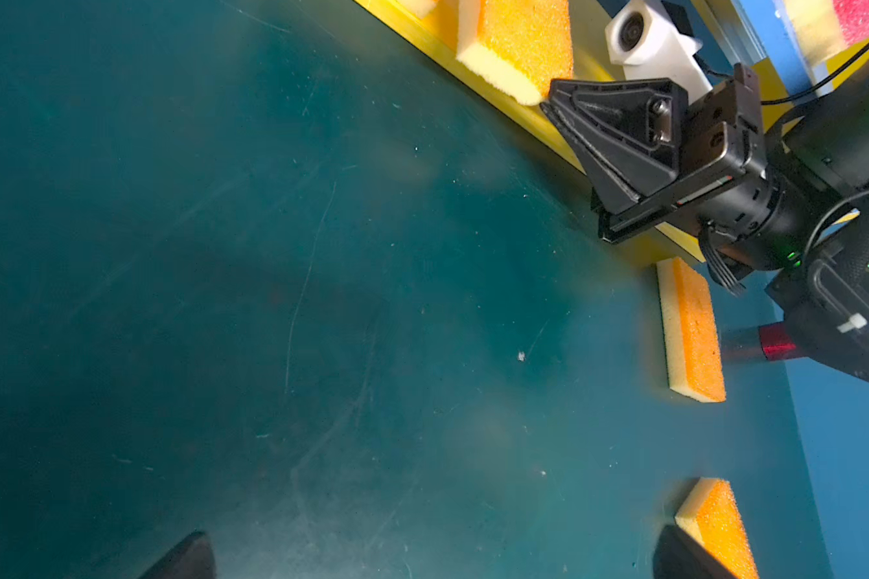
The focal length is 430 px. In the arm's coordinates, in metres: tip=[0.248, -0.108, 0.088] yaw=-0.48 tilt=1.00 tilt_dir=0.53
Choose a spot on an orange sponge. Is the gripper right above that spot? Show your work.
Orange sponge: at (514, 39)
Spot straight below the gripper: (284, 511)
Offset right in the picture ≈ 0.074 m
Offset up in the picture ≈ 0.198 m
Picture right, in the arm's axes = (cos(yaw), sin(yaw)) = (cos(-0.48), sin(-0.48)) = (0.887, -0.462)
Picture up, in the arm's axes = (-sin(yaw), cos(yaw)) = (0.462, 0.887)
Move = offset right * picture right + offset up * picture up = 0.074 * (0.887, -0.462) + 0.198 * (0.462, 0.887) = (0.157, 0.141) m
New position = tip + move = (0.248, -0.108) + (0.157, 0.141) = (0.405, 0.033) m
Distance to move = sqrt(0.157^2 + 0.141^2) = 0.211 m
Lined up (within 0.02 m)? 0.211 >= 0.02, so no
